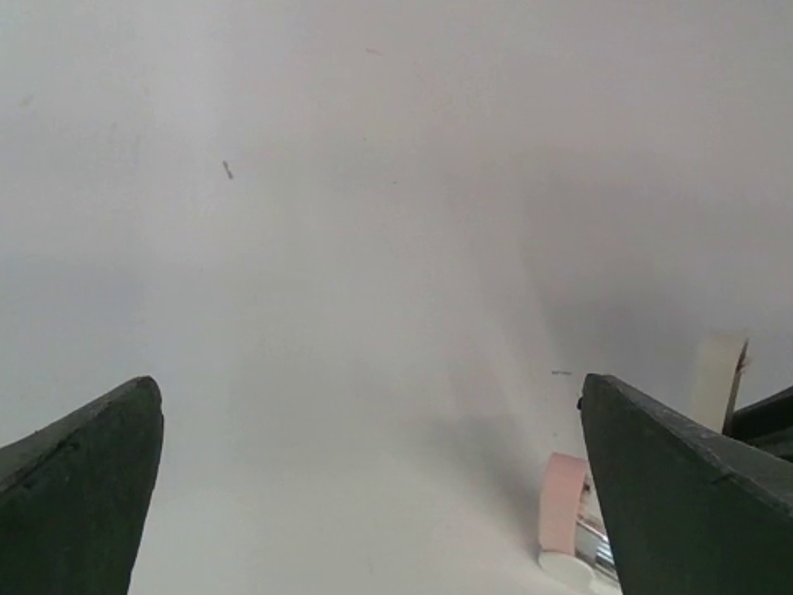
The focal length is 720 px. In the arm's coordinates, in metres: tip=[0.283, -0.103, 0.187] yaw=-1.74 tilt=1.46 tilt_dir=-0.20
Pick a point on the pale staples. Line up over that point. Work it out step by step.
Pale staples: pixel (717, 377)
Where the gripper would land: (252, 578)
Gap right in the picture ≈ 0.164 m
Gap up in the picture ≈ 0.065 m
Picture right, in the arm's axes = (cos(yaw), sin(yaw)) = (cos(-1.74), sin(-1.74)) = (-0.168, -0.986)
Picture up, in the arm's axes = (-sin(yaw), cos(yaw)) = (0.986, -0.168)
Move = gap right · picture right + gap up · picture up = 0.164 · (-0.168, -0.986) + 0.065 · (0.986, -0.168) = (0.037, -0.173) m
Target = tip + move = (0.283, -0.103) + (0.037, -0.173) = (0.320, -0.276) m
Distance to move = √(0.037² + (-0.173)²) = 0.177 m
Already lined up (within 0.02 m)? 0.177 ≥ 0.02, so no
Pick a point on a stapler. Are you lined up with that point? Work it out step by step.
Stapler: pixel (564, 501)
Where the gripper would land: (252, 578)
Gap right in the picture ≈ 0.118 m
Gap up in the picture ≈ 0.026 m
Picture right, in the arm's axes = (cos(yaw), sin(yaw)) = (cos(-1.74), sin(-1.74)) = (-0.168, -0.986)
Picture up, in the arm's axes = (-sin(yaw), cos(yaw)) = (0.986, -0.168)
Move = gap right · picture right + gap up · picture up = 0.118 · (-0.168, -0.986) + 0.026 · (0.986, -0.168) = (0.006, -0.121) m
Target = tip + move = (0.283, -0.103) + (0.006, -0.121) = (0.289, -0.224) m
Distance to move = √(0.006² + (-0.121)²) = 0.121 m
Lined up (within 0.02 m)? 0.121 ≥ 0.02, so no
